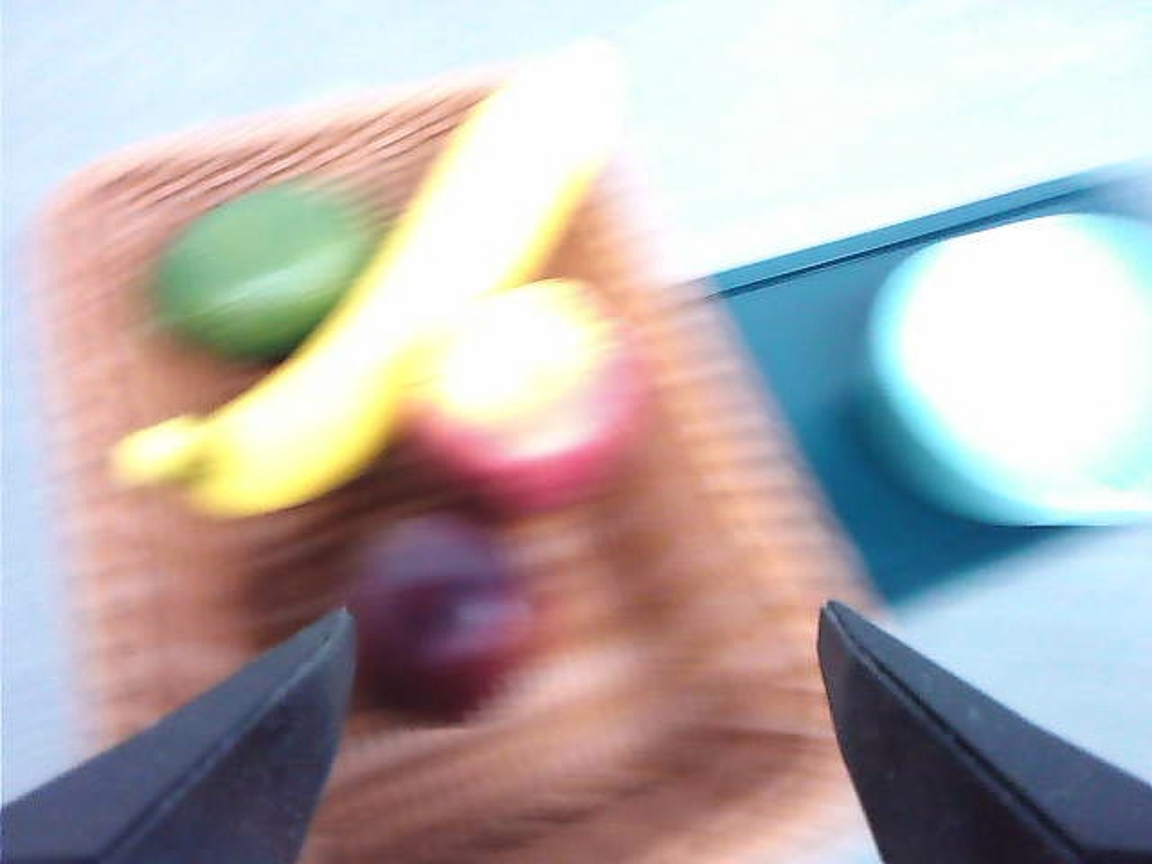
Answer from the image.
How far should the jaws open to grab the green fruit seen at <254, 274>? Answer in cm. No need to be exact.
Roughly 7 cm.

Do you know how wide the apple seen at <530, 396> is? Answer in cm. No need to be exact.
Roughly 7 cm.

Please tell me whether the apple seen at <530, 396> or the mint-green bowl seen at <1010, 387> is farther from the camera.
The mint-green bowl.

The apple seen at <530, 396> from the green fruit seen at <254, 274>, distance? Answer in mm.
Roughly 108 mm.

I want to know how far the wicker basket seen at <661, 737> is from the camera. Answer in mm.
Roughly 266 mm.

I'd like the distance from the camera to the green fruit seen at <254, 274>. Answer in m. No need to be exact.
Roughly 0.27 m.

